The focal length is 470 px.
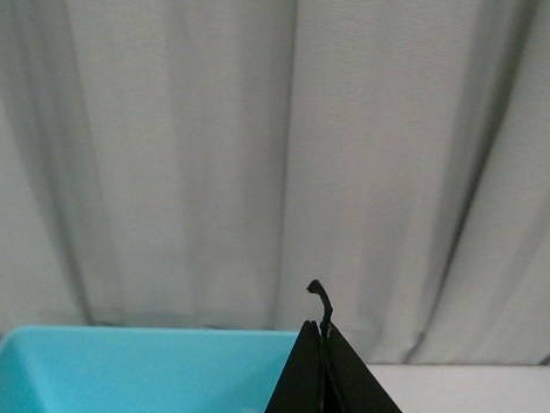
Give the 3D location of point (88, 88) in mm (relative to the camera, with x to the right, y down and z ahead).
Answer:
(-112, -71, 282)

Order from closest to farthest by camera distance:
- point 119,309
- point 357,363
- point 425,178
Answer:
point 357,363 → point 425,178 → point 119,309

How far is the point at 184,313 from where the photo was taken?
15.60 inches

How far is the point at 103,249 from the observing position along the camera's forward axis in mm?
358

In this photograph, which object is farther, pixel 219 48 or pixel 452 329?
pixel 452 329

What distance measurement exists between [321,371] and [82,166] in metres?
0.285

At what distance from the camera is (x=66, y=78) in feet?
0.959

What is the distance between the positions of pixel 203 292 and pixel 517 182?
0.247 metres

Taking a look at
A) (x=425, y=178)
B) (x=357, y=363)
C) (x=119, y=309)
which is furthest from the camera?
(x=119, y=309)

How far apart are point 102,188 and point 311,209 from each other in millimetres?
145

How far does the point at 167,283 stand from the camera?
374 millimetres

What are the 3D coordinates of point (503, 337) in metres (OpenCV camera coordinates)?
(0.209, 0.120, 0.425)

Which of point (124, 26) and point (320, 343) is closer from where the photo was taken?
point (320, 343)

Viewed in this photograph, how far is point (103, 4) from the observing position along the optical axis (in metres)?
0.256

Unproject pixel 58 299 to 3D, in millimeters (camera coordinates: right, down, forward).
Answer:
(-178, 77, 377)

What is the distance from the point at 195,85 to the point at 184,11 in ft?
0.137

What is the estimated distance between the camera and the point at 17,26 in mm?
275

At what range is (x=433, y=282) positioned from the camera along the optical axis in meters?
0.383

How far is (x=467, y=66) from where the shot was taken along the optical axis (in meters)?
0.286

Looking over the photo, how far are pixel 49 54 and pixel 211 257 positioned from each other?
0.176m

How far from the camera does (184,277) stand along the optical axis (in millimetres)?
371

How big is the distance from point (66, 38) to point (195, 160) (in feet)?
0.344

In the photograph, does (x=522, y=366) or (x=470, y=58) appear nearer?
(x=470, y=58)
